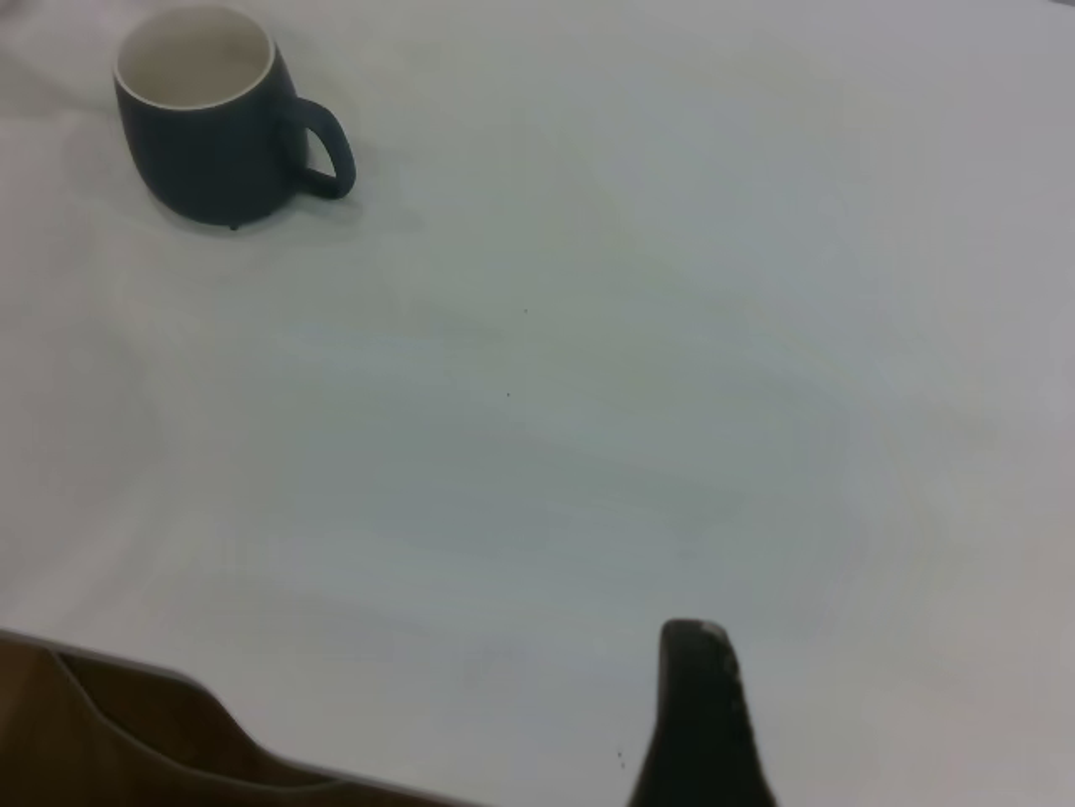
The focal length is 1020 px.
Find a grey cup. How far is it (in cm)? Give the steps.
Position in the image: (210, 126)
Opposite edges: (126, 141), (294, 92)
Size in pixels = √((294 - 126)² + (141 - 92)²) = 175 px
Actual size ≈ 9.2 cm
Depth = focal length · actual size / size in pixels = 1020 · 9.2 / 175 = 53.6 cm
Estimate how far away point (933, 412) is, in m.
0.53
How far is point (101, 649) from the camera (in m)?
0.46
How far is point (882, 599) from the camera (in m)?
0.48
